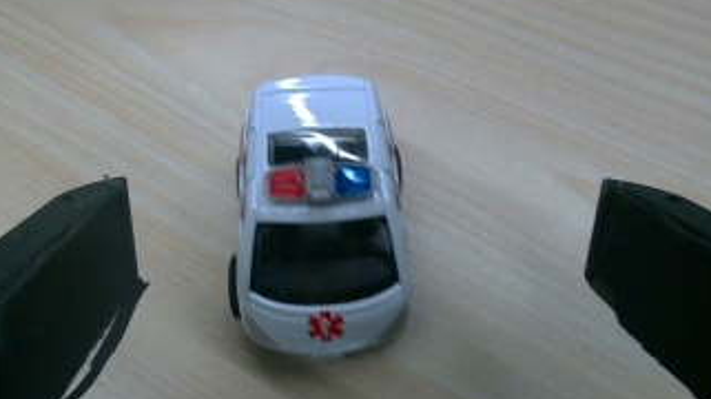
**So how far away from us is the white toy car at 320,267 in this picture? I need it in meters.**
0.102 meters

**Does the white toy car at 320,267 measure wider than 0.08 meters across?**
nope

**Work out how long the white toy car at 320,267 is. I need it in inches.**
2.5 inches

